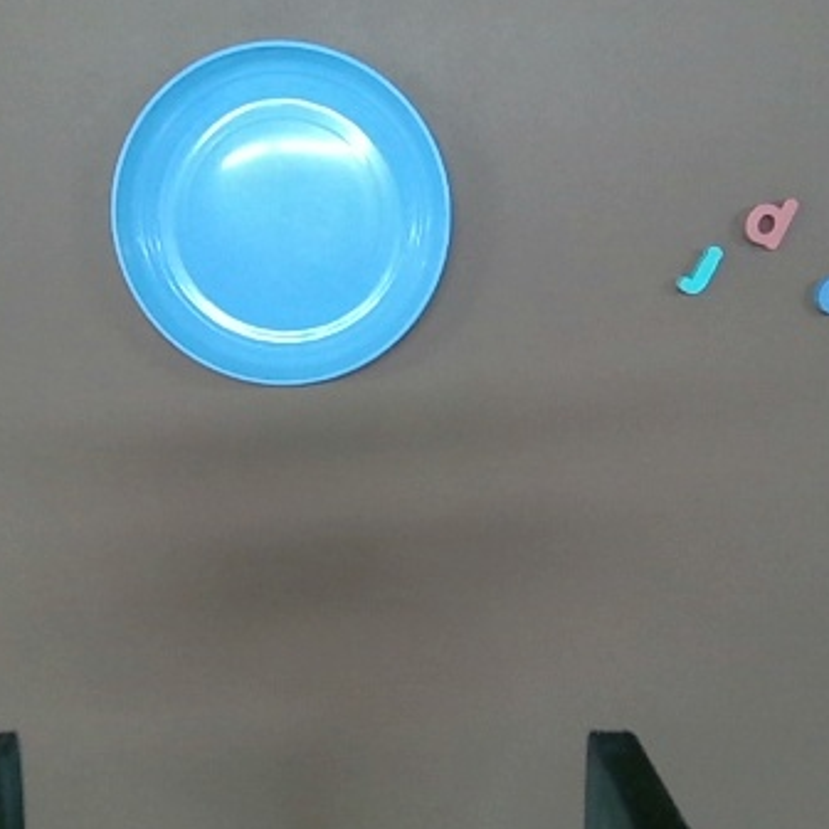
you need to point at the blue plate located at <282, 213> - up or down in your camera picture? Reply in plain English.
To aim directly at the blue plate located at <282, 213>, the end effector must shift, in its own camera frame, up.

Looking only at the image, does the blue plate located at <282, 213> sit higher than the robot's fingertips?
Yes.

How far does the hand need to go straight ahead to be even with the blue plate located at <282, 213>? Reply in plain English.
Along the tool axis, the blue plate located at <282, 213> sits beyond the tool tip by 42.4 centimetres.

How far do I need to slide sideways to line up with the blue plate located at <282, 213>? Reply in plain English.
The TCP must translate sideways to align with the blue plate located at <282, 213>, by 4.2 centimetres to the left.

